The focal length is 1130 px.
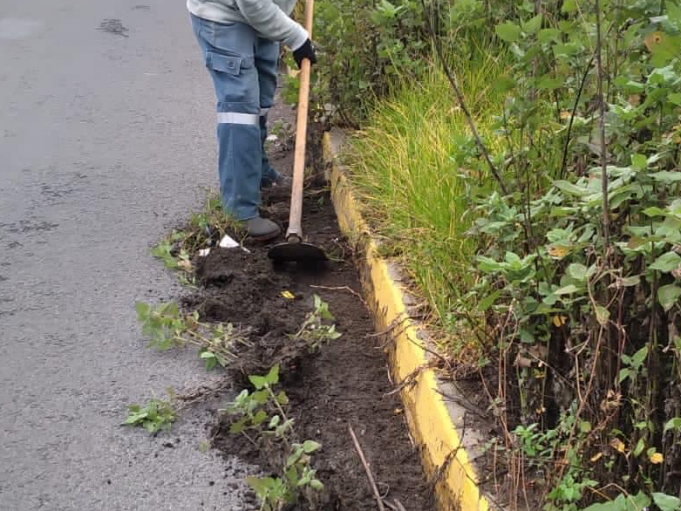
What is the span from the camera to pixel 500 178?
3.66 meters

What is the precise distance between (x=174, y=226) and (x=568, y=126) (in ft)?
9.40

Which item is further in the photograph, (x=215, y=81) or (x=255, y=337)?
(x=215, y=81)

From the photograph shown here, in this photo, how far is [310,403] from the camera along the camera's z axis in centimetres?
414

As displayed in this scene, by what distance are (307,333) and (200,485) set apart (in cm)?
104

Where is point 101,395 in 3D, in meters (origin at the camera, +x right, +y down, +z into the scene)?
(-0.88, 0.52, 4.17)

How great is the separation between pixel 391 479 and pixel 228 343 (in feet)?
3.63

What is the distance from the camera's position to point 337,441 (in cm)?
387

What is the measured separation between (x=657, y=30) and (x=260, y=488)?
6.03ft

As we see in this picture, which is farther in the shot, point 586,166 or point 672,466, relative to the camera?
point 586,166

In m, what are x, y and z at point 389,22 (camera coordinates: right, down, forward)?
(0.27, -1.30, 6.28)

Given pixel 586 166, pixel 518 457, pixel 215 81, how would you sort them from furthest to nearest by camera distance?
pixel 215 81
pixel 586 166
pixel 518 457

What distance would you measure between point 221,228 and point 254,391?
166 centimetres

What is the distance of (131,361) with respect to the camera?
175 inches

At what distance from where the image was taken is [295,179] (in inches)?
221

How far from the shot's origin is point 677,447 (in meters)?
2.54

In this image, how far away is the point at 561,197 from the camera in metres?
3.39

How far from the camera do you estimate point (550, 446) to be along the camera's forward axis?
3.08 m

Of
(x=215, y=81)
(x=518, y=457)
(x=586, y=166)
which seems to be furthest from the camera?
(x=215, y=81)

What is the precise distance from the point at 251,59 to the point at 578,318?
3066 mm

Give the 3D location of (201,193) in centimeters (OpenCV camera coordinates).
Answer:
(-80, -36, 653)

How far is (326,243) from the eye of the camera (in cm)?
575

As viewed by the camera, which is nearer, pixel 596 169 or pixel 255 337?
pixel 596 169
